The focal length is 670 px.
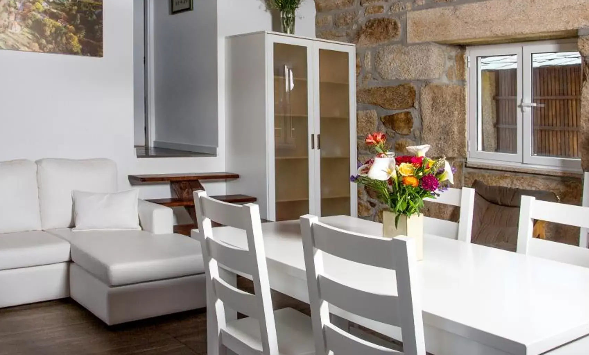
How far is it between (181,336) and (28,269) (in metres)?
1.07

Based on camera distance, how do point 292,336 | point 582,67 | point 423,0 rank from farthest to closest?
point 423,0, point 582,67, point 292,336

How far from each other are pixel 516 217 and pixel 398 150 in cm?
163

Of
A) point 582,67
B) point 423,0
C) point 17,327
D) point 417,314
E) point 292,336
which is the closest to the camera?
point 417,314

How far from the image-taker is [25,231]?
13.9 feet

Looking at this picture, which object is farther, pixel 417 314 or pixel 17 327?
pixel 17 327

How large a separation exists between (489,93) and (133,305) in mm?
3003

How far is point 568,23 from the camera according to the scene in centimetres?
411

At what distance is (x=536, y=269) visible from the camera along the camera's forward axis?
2116mm

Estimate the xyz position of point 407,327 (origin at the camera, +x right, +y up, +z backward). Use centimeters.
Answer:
(26, -35, -157)

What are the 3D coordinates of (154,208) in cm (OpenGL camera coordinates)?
(-92, -20, -437)

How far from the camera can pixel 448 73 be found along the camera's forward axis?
16.5ft

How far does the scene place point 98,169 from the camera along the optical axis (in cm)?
457

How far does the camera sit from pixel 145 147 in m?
6.03

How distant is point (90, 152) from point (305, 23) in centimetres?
220

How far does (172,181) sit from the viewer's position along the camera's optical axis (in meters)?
4.96

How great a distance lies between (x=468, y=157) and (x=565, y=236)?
1255mm

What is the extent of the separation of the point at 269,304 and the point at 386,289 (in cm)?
38

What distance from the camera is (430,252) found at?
2.38 m

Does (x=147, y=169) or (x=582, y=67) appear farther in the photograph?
(x=147, y=169)

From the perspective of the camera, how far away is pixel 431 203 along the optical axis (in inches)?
198

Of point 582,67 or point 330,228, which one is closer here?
point 330,228

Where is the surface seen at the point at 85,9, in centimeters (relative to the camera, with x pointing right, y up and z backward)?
(-148, 119, -471)
